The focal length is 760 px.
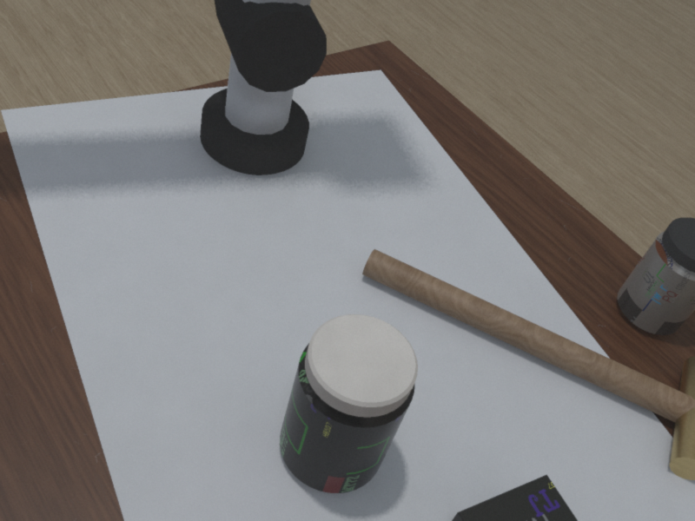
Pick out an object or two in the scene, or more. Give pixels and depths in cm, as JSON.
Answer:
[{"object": "jar", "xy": [347, 402], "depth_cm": 44.2}]

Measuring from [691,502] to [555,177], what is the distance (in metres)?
1.628

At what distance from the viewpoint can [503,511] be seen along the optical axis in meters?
0.507

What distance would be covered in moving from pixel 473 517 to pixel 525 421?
11.9 cm

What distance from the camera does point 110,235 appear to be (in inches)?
25.15

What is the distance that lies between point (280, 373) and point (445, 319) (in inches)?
6.18

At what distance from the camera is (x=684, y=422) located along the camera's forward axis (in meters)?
0.600

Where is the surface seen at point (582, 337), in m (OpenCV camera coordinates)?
(0.207, 0.068, 0.669)

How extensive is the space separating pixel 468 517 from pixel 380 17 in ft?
7.396

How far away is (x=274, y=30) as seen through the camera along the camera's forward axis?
0.620 metres

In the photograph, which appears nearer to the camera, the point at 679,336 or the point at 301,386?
the point at 301,386

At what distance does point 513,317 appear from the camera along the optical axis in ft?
2.078

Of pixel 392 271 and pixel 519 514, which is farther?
pixel 392 271

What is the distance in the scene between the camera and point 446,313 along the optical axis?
64.4cm

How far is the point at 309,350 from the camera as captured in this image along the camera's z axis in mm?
460

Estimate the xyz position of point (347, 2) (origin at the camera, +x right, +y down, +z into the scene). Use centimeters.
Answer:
(-0.1, -87.1, 255.5)

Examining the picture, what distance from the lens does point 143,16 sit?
2.247m
